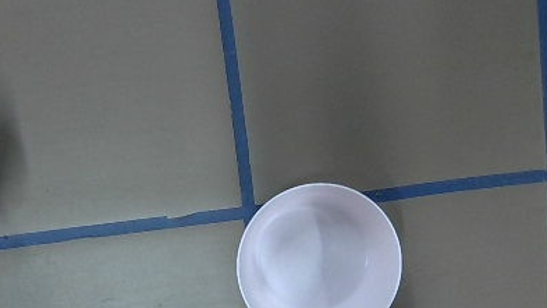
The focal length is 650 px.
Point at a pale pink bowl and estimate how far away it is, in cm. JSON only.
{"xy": [319, 264], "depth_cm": 50.5}
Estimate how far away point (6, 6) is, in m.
0.479
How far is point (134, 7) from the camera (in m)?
0.481
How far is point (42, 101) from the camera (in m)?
0.488
